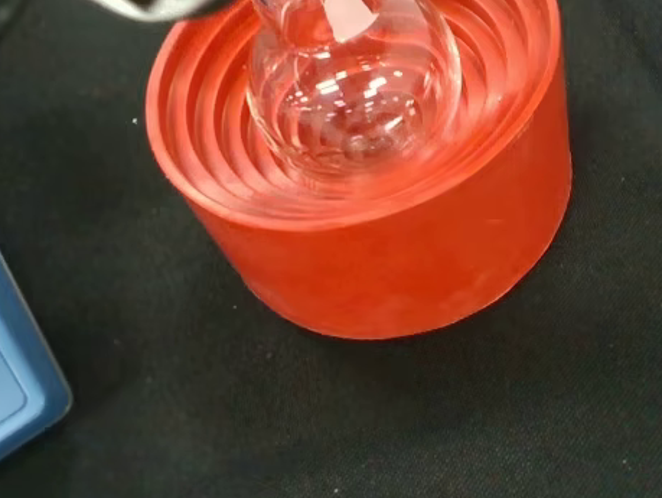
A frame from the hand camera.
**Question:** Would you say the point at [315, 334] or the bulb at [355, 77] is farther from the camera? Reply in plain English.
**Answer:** The farther one is the point at [315, 334].

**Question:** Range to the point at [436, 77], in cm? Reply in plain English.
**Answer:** Approximately 19.3 cm.

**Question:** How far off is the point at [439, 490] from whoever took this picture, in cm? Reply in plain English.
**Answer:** Roughly 19.2 cm.

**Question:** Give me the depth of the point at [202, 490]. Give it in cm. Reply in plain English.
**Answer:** It's 20.5 cm away.

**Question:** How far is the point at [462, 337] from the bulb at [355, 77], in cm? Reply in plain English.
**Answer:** roughly 6.6 cm

